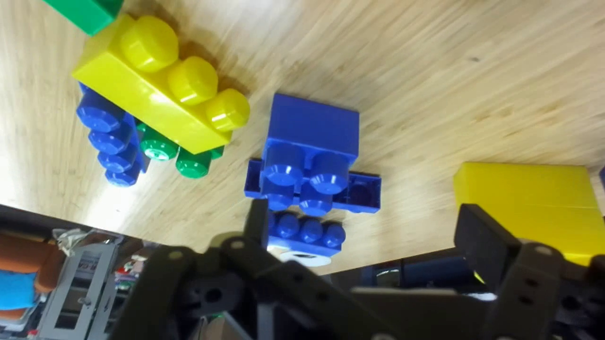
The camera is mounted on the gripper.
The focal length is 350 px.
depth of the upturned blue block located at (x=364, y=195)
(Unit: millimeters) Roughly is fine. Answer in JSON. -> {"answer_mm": 339}
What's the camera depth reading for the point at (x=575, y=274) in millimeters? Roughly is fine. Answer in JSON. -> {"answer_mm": 113}
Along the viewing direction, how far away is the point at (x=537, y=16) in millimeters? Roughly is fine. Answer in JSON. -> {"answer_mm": 176}
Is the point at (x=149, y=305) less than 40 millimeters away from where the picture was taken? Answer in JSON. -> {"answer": false}
